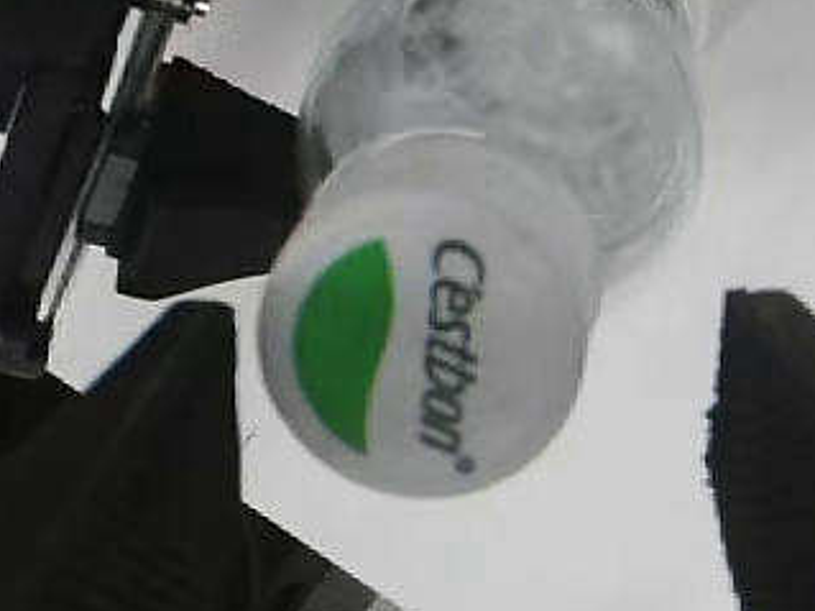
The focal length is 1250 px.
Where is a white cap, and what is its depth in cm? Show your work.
Position in the image: (430, 295)
Opposite edges: (342, 472), (526, 165)
Span in the image = √((526 - 342)² + (472 - 165)²) = 358 px
Physical span ≈ 3.4 cm
Distance = focal length × physical span / span in the image = 1250 × 3.4 / 358 = 11.9 cm
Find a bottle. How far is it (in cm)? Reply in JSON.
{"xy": [489, 159], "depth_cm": 12.6}
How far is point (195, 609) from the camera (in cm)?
10.6
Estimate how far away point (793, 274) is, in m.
0.29
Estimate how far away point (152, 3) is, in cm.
17.7
